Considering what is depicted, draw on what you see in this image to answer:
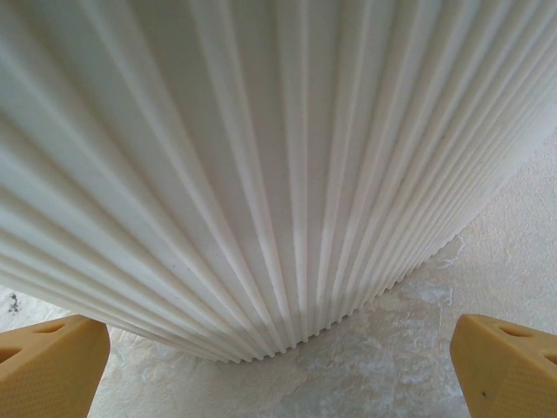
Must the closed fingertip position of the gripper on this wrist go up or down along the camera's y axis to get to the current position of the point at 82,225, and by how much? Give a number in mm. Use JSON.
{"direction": "up", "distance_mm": 31}

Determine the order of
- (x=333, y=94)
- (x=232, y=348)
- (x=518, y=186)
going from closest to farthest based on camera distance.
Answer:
1. (x=333, y=94)
2. (x=232, y=348)
3. (x=518, y=186)

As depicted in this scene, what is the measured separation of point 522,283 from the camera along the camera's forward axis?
142 millimetres

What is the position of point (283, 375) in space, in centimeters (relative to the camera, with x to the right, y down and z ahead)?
(0.3, 6.6, 13.3)

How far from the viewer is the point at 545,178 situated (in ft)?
0.552

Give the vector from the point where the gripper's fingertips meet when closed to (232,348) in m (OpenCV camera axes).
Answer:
(-0.016, 0.015, 0.023)

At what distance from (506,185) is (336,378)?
0.125m

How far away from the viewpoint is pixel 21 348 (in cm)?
7.1

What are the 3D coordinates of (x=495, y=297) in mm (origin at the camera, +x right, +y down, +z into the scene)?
(90, 37, 140)

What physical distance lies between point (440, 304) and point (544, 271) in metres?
0.047

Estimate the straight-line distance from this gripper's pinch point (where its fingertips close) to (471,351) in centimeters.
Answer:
4.9

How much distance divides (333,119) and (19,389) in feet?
0.250

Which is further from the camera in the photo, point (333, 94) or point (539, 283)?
point (539, 283)

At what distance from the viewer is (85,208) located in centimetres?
5.0

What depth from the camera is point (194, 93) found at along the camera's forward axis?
0.140 ft

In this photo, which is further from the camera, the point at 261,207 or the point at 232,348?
the point at 232,348

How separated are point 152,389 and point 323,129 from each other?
13.0 centimetres

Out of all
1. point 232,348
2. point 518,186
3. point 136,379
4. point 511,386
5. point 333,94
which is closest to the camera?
point 333,94

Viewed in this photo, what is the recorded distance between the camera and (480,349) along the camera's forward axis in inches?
3.20

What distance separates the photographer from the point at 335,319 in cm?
13.3

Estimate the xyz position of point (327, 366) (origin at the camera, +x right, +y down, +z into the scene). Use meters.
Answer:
(0.020, 0.062, 0.133)

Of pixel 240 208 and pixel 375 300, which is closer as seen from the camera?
pixel 240 208

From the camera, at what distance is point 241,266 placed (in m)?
0.075

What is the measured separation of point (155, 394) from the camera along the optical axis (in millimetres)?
134

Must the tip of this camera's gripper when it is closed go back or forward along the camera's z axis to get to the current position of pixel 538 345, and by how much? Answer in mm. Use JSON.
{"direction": "back", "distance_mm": 22}
